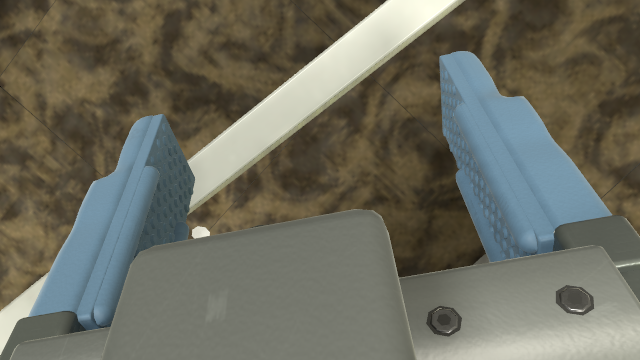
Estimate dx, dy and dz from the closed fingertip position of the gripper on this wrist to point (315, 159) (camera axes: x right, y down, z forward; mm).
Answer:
(-5, -20, 771)

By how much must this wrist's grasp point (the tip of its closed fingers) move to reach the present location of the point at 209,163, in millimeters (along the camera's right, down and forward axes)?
(-45, 12, 59)

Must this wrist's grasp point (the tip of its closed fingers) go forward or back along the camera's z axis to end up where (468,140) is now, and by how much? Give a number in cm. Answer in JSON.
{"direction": "back", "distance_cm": 4.2}

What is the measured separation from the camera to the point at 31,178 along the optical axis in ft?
3.20

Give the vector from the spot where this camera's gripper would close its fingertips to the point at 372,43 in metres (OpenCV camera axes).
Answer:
(0.026, -0.038, 0.044)

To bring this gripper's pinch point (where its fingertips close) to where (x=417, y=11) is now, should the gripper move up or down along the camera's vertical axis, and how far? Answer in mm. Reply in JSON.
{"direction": "up", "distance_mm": 50}

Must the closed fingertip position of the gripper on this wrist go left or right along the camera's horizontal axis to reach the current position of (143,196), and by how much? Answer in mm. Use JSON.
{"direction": "left", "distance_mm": 41}

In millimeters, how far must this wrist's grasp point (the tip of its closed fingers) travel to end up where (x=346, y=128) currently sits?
761

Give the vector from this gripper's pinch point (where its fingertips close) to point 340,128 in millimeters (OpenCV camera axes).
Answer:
(43, -78, 756)

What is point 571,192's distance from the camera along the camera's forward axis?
0.09m

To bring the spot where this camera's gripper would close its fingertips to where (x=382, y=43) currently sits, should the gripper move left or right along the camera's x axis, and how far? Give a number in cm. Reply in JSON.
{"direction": "right", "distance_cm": 3.0}

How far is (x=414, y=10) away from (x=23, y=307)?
0.23 m

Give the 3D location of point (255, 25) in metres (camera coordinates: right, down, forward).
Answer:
(-0.119, -0.284, 0.889)

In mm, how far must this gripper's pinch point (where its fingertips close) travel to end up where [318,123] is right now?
762

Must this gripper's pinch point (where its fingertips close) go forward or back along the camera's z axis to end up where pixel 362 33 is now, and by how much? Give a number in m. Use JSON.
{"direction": "forward", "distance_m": 0.044}

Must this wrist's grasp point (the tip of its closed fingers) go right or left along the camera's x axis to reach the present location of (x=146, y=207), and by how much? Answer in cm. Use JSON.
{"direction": "left", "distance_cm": 4.0}

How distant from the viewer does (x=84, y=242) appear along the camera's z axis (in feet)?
0.36

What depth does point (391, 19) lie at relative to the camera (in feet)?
0.65

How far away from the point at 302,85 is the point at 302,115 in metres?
0.01
